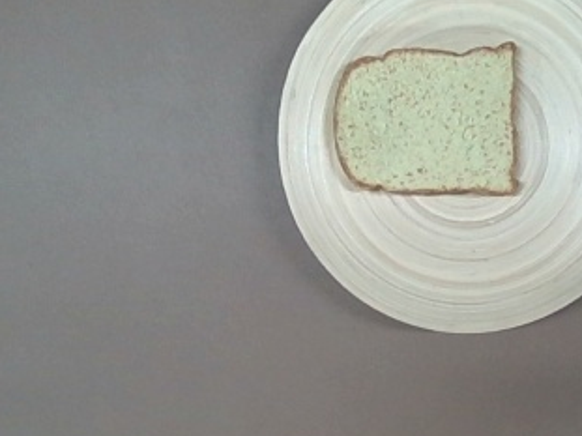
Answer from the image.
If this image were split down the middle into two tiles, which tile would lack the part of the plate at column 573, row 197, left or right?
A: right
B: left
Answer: B
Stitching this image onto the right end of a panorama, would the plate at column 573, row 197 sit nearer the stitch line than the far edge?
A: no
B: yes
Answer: A
